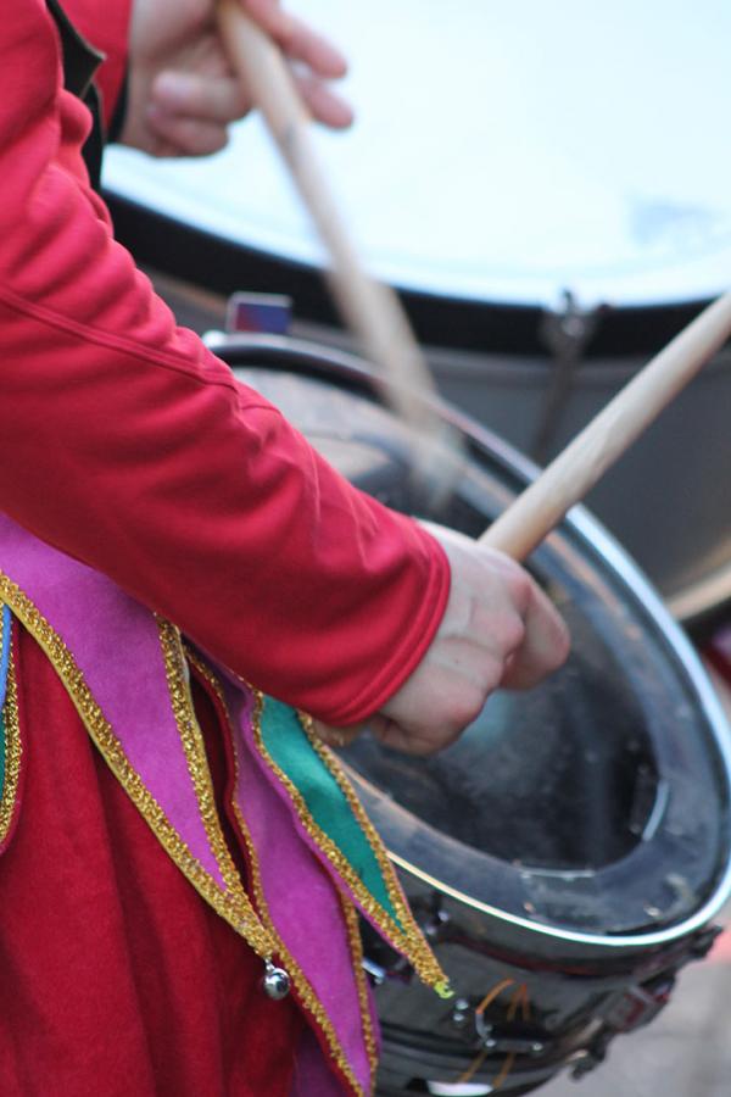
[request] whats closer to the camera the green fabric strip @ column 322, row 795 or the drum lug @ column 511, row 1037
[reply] It's the green fabric strip.
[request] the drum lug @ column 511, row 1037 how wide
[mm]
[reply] 17 mm
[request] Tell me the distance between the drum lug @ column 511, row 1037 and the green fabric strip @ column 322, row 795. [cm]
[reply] Best guess: 21.6 cm.
